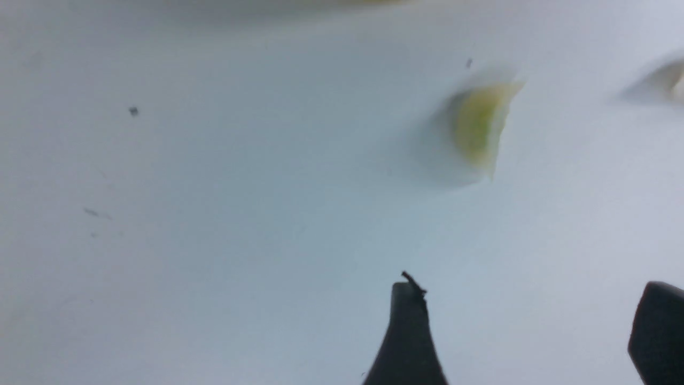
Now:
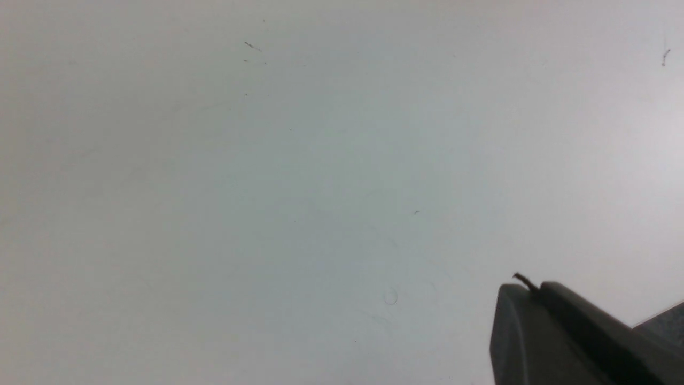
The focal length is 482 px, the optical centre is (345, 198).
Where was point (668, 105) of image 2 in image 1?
out of view
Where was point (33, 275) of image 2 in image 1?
out of view
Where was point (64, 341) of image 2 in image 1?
out of view
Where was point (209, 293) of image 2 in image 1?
out of view
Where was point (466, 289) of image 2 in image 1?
out of view
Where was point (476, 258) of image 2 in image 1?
out of view
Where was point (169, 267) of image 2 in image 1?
out of view
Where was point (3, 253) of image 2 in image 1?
out of view
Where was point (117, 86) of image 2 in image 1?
out of view
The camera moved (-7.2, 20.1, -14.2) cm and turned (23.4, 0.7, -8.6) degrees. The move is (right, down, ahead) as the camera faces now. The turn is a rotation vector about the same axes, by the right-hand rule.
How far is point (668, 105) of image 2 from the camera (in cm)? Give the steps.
Match in image 1: out of view, so can't triangulate
Estimated depth ≈ 39.5 cm
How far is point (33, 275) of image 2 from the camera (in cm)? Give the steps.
Match in image 1: out of view, so can't triangulate
Estimated depth ≈ 33.3 cm
